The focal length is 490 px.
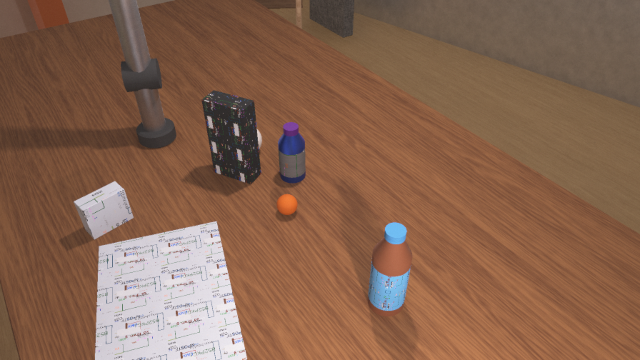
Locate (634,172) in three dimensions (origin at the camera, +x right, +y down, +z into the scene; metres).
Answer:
(1.586, -0.038, 2.485)

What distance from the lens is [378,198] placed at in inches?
38.67

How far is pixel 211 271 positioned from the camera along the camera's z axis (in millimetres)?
839

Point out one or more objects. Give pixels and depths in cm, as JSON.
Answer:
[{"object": "bottle", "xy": [291, 154], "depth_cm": 97.0}, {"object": "ball", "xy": [286, 204], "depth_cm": 91.8}, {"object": "box", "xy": [103, 209], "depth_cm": 87.9}]

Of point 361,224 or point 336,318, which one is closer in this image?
point 336,318

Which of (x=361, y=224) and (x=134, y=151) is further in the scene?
(x=134, y=151)

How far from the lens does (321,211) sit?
3.123ft

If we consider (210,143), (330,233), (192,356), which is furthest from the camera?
(210,143)

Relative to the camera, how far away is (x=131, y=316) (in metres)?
0.770

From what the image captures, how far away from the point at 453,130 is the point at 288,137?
432 millimetres

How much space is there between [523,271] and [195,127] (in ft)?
2.548

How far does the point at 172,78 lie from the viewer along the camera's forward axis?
1360mm

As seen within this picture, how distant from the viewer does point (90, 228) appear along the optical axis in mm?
876

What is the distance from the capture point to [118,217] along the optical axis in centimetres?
91.0

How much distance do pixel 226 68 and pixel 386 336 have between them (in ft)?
3.079

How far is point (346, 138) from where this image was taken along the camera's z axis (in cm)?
113.9

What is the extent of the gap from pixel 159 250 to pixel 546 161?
2230 mm

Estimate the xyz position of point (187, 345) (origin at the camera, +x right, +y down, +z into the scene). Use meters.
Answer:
(-0.196, 0.245, 0.731)
